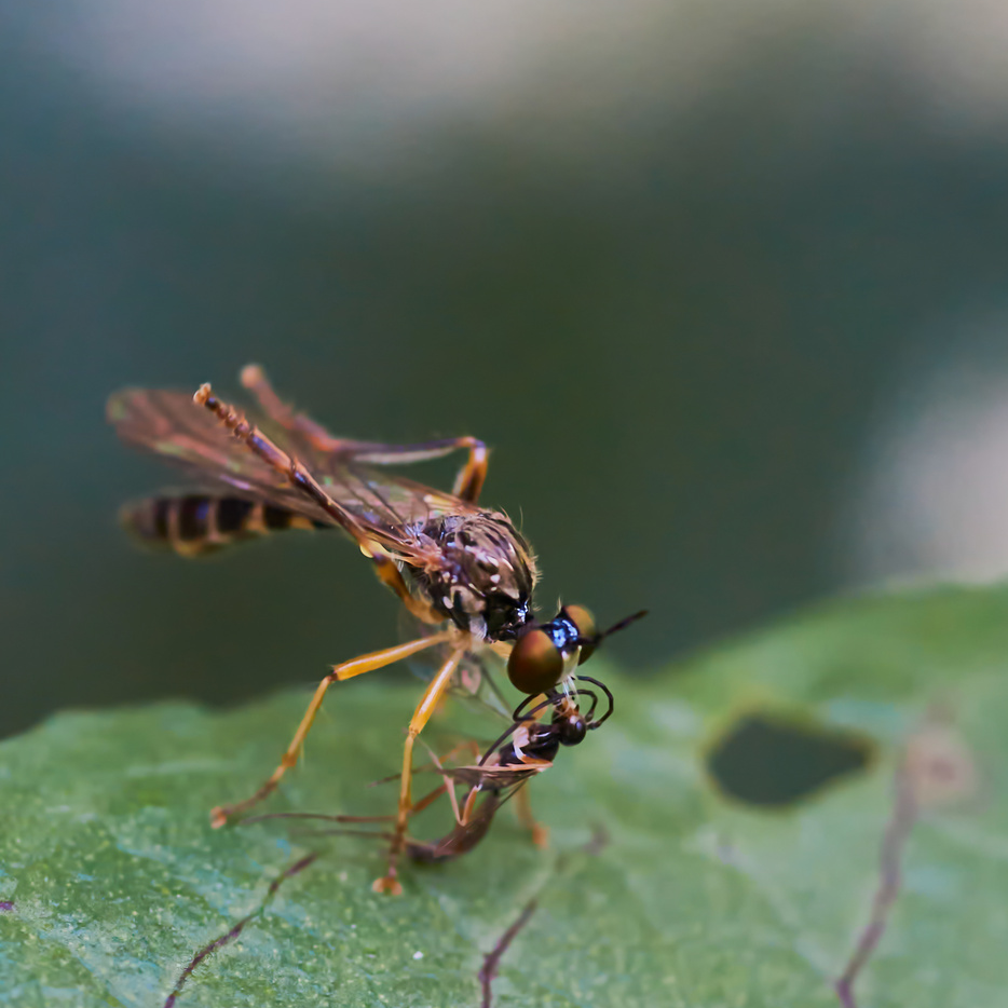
The robber fly is how far from the camera?
Around 3.0 cm.
